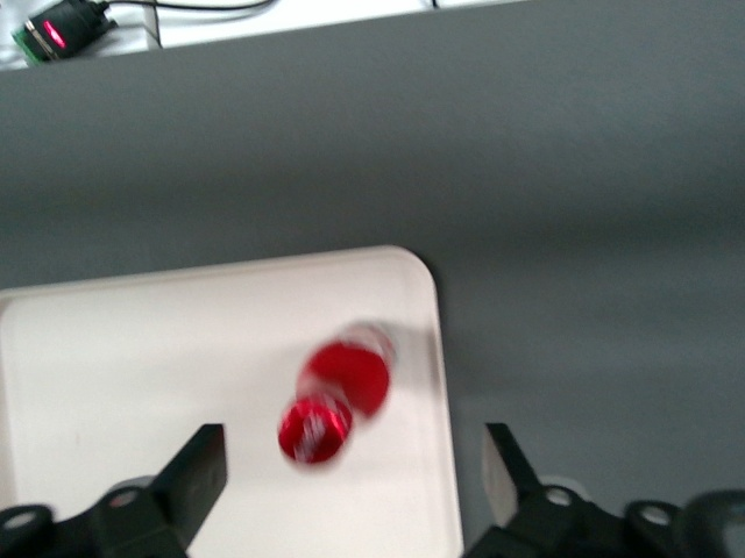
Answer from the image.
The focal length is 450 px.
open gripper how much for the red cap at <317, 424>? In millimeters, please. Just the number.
26
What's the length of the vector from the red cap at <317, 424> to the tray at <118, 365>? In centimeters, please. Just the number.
27.0
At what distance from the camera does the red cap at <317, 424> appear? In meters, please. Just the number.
0.175
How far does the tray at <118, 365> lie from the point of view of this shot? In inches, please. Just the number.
14.4
